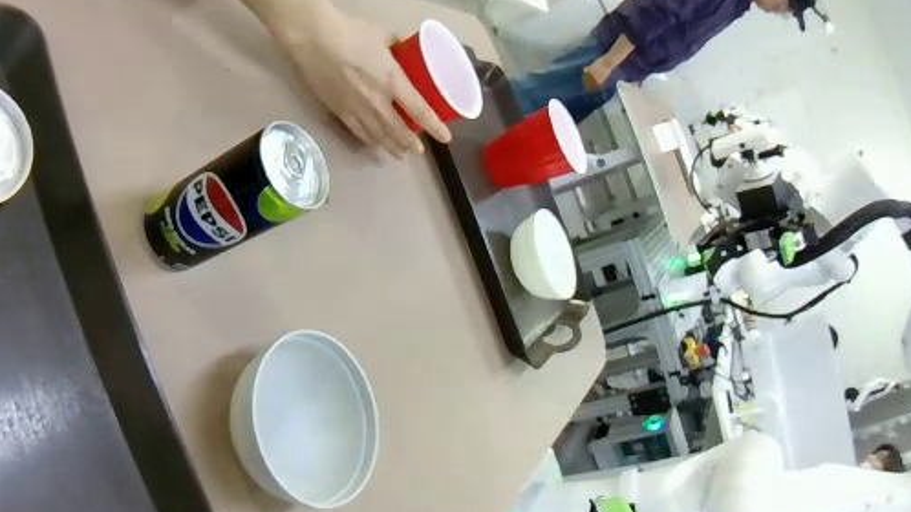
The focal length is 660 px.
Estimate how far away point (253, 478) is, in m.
0.40
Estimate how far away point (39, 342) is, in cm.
32.5
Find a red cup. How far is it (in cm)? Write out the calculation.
Location: (542, 147)
Edges: (522, 119), (543, 182)
Apparent span = √((543 - 522)² + (182 - 119)²) = 66 px
True span ≈ 8.3 cm
Depth = focal length × true span / apparent span = 660 × 8.3 / 66 = 83.0 cm
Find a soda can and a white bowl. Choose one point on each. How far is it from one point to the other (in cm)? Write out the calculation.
Soda can: pixel (269, 180), depth ≈ 32.2 cm
White bowl: pixel (300, 403), depth ≈ 45.5 cm
Difference in the image plane ≈ 13.4 cm
Depth difference = 45.5 - 32.2 = 13.3 cm
Total distance = √(difference in the image plane² + depth difference²) = √(13.4² + 13.3²) = 18.9 cm
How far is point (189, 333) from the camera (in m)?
0.42
